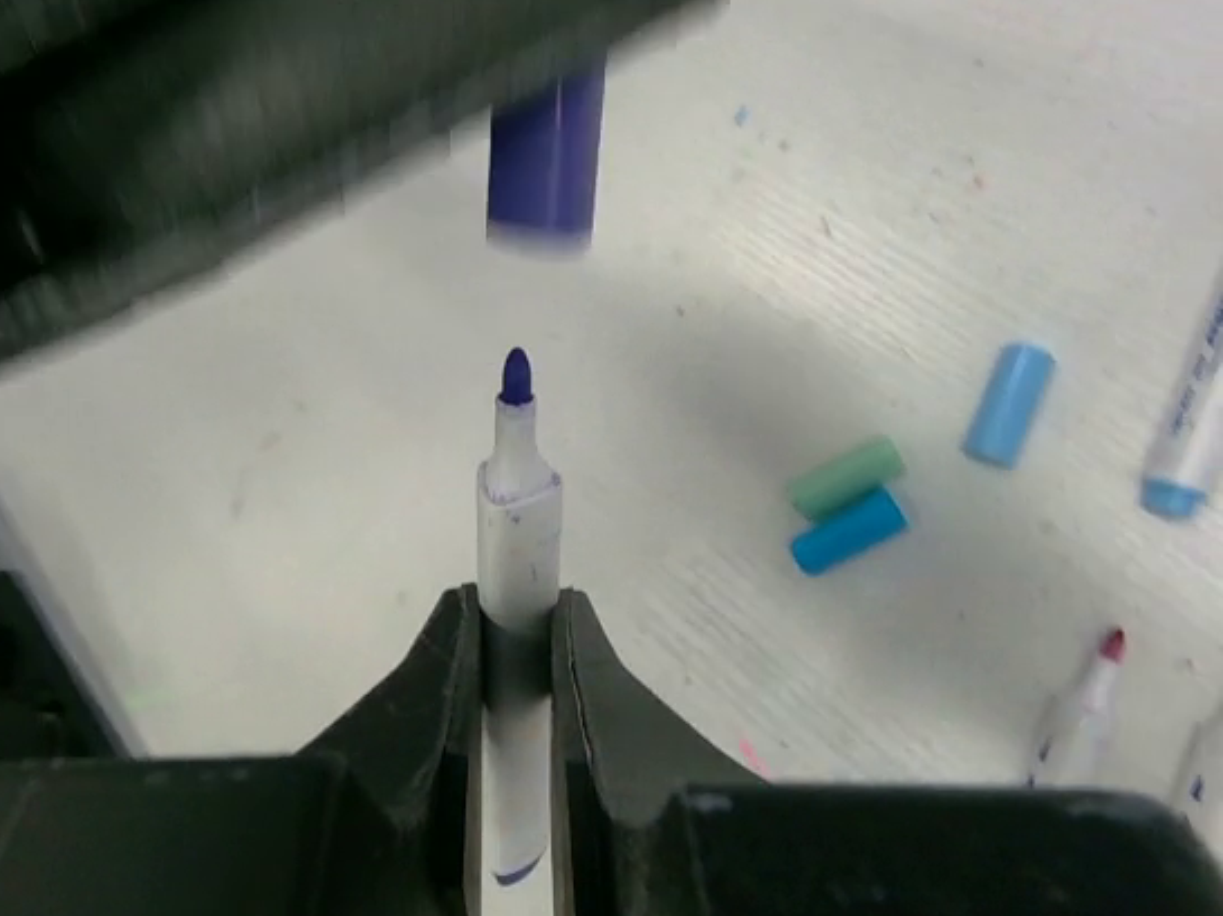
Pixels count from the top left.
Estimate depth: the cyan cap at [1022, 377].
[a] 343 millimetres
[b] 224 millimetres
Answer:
b
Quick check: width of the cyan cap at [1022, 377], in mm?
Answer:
13 millimetres.
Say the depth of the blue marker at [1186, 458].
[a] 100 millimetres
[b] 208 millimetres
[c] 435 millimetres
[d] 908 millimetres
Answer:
b
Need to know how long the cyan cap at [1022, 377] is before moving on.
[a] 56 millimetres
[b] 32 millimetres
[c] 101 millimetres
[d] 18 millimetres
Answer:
b
